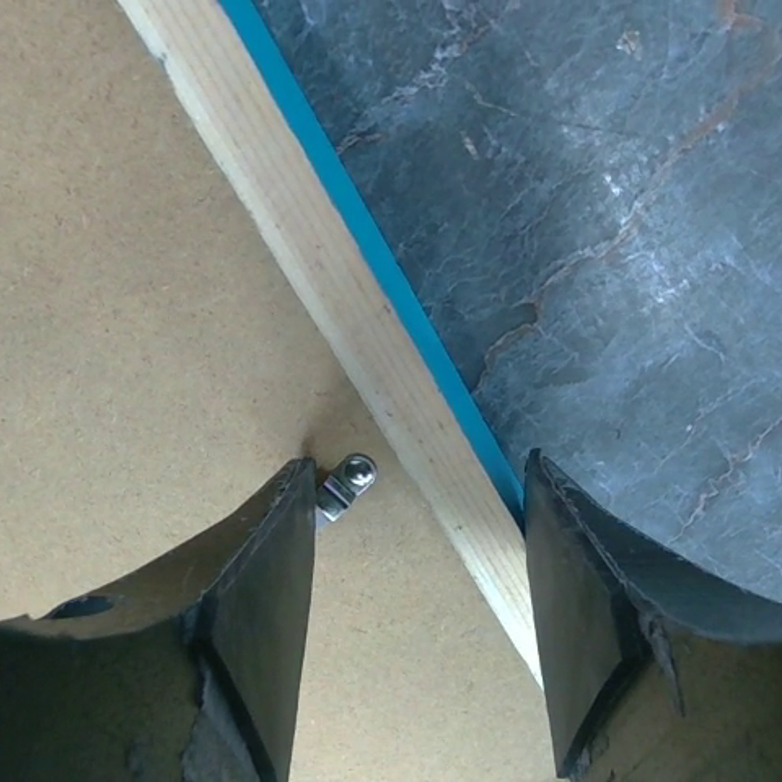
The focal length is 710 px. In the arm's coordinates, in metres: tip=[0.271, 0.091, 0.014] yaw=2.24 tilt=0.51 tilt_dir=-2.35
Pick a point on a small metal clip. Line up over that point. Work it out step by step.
Small metal clip: at (349, 479)
Where the gripper would land: (422, 472)
Offset right in the image ≈ -0.016 m
Offset up in the image ≈ -0.004 m
Image right, in the arm's axes = (cos(yaw), sin(yaw)) = (cos(2.24), sin(2.24)) = (-0.620, 0.784)
Image up, in the arm's axes = (-sin(yaw), cos(yaw)) = (-0.784, -0.620)
Move = offset right * image right + offset up * image up = -0.016 * (-0.620, 0.784) + (-0.004) * (-0.784, -0.620) = (0.013, -0.010) m
Target = tip + move = (0.271, 0.091) + (0.013, -0.010) = (0.284, 0.081) m
Length of the move = sqrt(0.013^2 + (-0.010)^2) = 0.016 m
Already lined up (within 0.02 m)? 0.016 < 0.02, so yes
